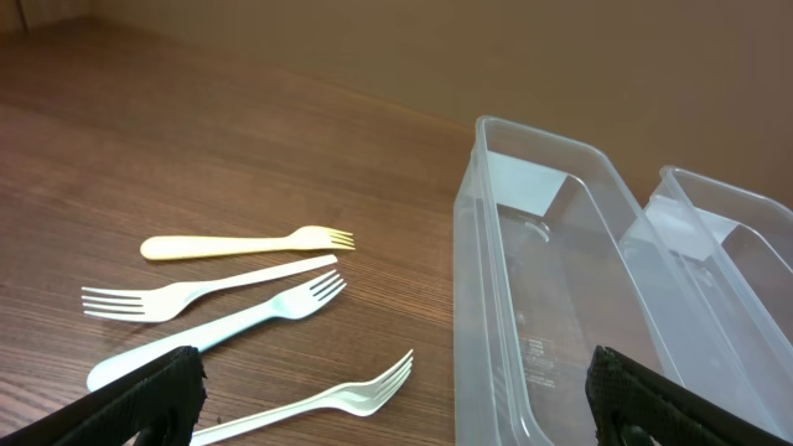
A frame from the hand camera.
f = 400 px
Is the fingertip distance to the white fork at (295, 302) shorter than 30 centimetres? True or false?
True.
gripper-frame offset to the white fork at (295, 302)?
7.2 centimetres left, 10.4 centimetres down, 16.1 centimetres forward.
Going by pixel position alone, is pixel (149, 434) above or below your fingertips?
Below.
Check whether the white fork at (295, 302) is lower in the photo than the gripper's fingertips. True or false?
False.
